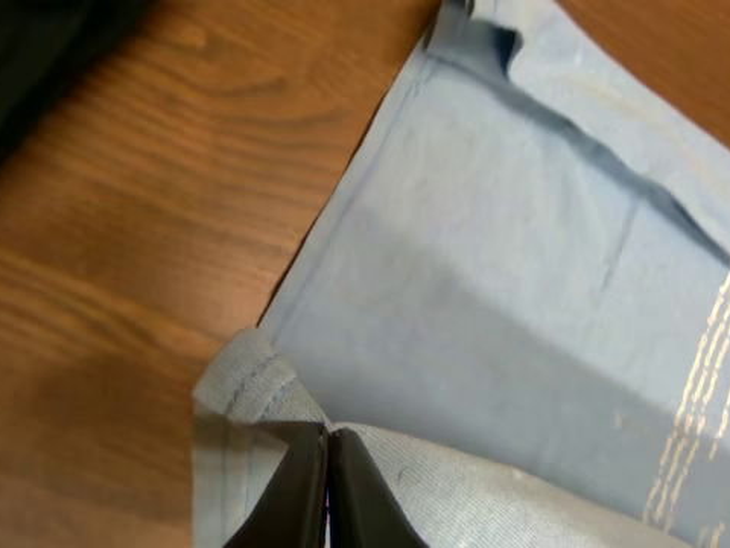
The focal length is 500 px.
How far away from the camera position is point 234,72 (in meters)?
0.220

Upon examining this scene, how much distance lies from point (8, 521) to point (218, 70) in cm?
20.2

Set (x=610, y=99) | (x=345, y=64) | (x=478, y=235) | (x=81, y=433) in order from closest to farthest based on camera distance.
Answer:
(x=81, y=433), (x=345, y=64), (x=478, y=235), (x=610, y=99)

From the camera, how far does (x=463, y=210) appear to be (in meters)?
0.258

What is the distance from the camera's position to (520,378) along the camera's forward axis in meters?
0.264

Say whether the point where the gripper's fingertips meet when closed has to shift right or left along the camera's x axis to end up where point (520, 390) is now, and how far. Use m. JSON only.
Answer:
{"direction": "right", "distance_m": 0.088}

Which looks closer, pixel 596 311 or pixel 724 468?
pixel 596 311

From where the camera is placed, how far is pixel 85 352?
0.190 metres

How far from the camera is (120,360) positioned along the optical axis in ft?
0.639

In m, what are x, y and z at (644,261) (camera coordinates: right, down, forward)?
(0.163, -0.008, 0.300)

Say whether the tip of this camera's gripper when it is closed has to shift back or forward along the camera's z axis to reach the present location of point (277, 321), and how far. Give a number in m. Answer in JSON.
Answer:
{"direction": "forward", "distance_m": 0.124}

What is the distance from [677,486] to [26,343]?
34.7cm

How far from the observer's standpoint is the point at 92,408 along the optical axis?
19.0cm

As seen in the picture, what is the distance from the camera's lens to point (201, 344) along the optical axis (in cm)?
20.7

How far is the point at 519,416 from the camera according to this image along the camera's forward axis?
0.262 meters

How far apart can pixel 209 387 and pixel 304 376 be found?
0.139 ft

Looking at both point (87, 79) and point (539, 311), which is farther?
point (539, 311)

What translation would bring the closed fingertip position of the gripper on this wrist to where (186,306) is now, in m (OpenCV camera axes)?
(-0.069, -0.020, 0.111)

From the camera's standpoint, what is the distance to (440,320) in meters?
0.249

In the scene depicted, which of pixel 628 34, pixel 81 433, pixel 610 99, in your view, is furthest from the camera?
pixel 628 34

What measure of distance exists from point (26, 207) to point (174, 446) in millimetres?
113

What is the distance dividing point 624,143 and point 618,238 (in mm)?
53

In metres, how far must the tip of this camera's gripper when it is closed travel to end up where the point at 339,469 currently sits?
0.021

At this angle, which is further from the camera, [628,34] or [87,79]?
[628,34]

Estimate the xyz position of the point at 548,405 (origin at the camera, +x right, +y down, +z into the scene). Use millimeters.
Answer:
(97, 70, 269)

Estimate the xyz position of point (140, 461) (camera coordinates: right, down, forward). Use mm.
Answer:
(-92, 77, 195)

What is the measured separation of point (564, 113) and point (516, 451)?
178 mm
